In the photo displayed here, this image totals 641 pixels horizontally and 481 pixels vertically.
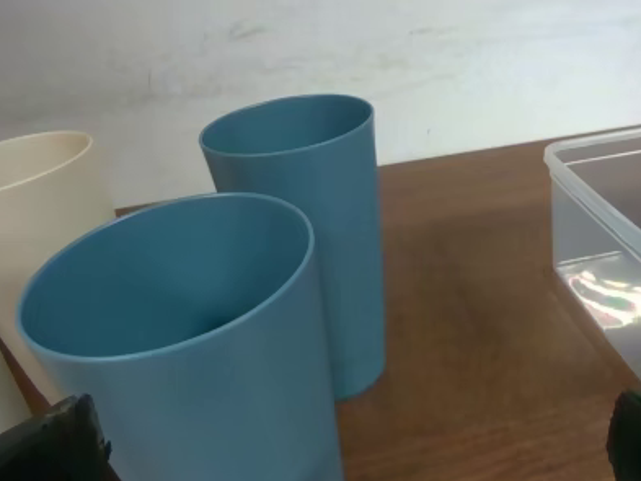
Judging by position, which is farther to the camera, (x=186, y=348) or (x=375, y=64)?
(x=375, y=64)

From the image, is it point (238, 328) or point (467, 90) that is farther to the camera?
point (467, 90)

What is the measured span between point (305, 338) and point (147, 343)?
90 millimetres

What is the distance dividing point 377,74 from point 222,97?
174 millimetres

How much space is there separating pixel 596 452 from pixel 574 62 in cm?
47.7

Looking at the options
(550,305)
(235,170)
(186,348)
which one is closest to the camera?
(186,348)

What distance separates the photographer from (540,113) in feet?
2.02

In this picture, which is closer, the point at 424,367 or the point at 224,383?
the point at 224,383

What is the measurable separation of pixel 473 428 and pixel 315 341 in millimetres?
161

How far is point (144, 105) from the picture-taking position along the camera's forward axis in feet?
1.95

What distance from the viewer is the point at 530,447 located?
0.904 feet

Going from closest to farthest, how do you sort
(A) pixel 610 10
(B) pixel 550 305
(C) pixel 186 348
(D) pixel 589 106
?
(C) pixel 186 348 < (B) pixel 550 305 < (A) pixel 610 10 < (D) pixel 589 106

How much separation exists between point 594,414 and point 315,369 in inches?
7.64

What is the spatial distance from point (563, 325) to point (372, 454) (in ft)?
0.52

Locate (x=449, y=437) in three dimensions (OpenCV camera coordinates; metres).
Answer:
(0.072, 0.110, 0.291)

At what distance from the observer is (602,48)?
580mm

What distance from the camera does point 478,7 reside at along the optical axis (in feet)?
1.82

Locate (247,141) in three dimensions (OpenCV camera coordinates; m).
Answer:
(-0.041, -0.056, 0.301)

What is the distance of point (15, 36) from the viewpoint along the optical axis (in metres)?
0.56

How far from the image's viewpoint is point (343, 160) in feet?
0.80

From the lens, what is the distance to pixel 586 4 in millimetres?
557

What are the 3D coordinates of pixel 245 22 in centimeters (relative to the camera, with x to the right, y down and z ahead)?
(-7.7, -22.9, 55.7)

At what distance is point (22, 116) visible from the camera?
594mm
